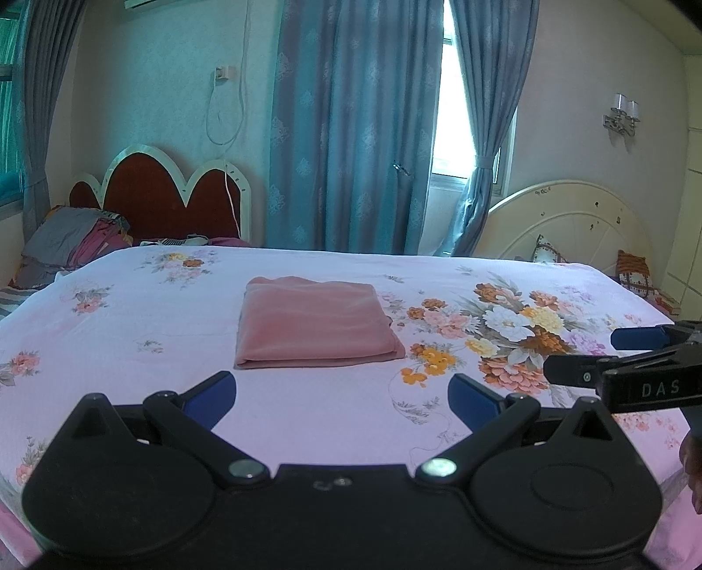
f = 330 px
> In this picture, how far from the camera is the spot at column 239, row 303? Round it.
2ft
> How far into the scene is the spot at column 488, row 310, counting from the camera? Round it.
2ft
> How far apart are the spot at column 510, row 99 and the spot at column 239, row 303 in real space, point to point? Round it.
5ft
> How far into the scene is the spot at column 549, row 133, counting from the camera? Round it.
5ft
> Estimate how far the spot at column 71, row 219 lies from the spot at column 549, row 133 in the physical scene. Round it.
9ft
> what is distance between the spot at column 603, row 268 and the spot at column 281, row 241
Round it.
7ft
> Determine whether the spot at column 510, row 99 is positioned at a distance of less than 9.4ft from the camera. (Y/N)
Y
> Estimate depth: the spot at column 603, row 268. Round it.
6ft
